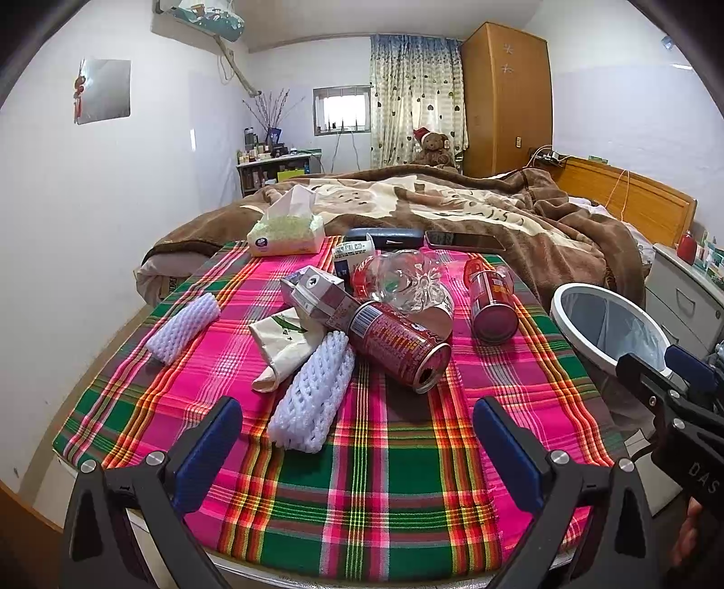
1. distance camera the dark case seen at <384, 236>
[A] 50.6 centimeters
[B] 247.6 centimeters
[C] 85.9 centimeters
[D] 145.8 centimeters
A
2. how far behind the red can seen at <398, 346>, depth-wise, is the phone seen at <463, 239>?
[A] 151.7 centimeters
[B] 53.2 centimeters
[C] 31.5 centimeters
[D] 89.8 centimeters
C
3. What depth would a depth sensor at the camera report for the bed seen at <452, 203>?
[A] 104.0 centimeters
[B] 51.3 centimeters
A
